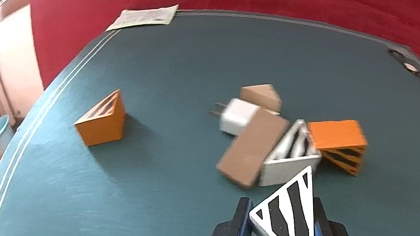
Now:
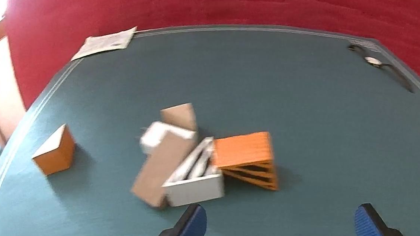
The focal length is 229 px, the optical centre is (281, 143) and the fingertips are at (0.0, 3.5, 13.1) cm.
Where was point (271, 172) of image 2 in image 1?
[360, 157]
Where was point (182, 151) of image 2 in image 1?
[278, 129]
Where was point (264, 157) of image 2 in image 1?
[361, 143]
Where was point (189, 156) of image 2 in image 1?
[286, 135]
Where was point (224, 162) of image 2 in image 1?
[323, 144]
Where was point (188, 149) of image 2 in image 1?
[284, 128]
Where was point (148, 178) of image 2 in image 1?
[240, 155]
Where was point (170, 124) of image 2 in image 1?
[251, 102]
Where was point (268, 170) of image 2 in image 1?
[358, 155]
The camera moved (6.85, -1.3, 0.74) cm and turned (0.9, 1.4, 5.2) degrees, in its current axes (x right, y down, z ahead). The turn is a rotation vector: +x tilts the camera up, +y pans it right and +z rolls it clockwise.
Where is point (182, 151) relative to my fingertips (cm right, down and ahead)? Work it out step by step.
In image 1: (278, 129)
Lens distortion: too large to triangulate
Estimated depth: about 16.6 cm
Right of the camera: about -7.6 cm
Down from the camera: about 0.6 cm
Offset = (right, down, depth) - fingertips = (-7.6, 0.6, 16.6) - (0.0, 3.5, 13.1) = (-7.6, -2.9, 3.5) cm
Is that point where the fingertips would close? no
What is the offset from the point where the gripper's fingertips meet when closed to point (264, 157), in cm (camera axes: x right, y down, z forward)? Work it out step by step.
In image 1: (361, 143)
Lens distortion: small
Corrected for the turn = (361, 143) rotated by (-0.9, -1.4, -5.2) degrees = (355, 140)
Parallax in x = 355 - 264 = 91 px
Pixels from centre = 355 - 281 = 74 px
Depth = (focal length * move right - pixels from centre * move ahead) / parallax = (229 * 6.85 - 74 * 0.74) / 91 = (1568.65 - 54.76) / 91 = 1513.89 / 91 = 16.6 cm
Right of the camera = (x - centre x) * depth / focal length = (264 - 281) * 16.6 / 229 = -1.2 cm
Down from the camera = (y - centre y) * depth / focal length = (157 - 143) * 16.6 / 229 = 1.0 cm
Offset = (right, down, depth) - fingertips = (-1.2, 1.0, 16.6) - (0.0, 3.5, 13.1) = (-1.2, -2.5, 3.5) cm
Is that point where the fingertips would close? no
